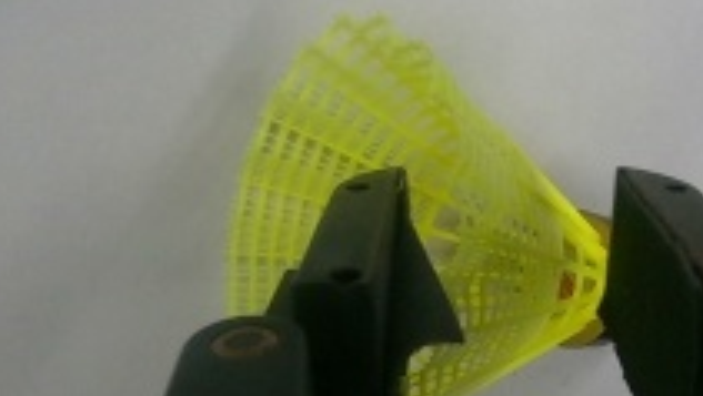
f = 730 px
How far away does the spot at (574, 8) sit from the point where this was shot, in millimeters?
Depth: 143 millimeters.
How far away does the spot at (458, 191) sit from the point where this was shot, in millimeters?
Depth: 122 millimeters.
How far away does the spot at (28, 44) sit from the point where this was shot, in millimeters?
Depth: 125 millimeters.
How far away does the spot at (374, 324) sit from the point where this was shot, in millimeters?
Depth: 79 millimeters.
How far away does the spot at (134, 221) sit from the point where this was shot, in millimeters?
Depth: 132 millimeters.
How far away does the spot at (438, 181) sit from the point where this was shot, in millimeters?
Depth: 124 millimeters.
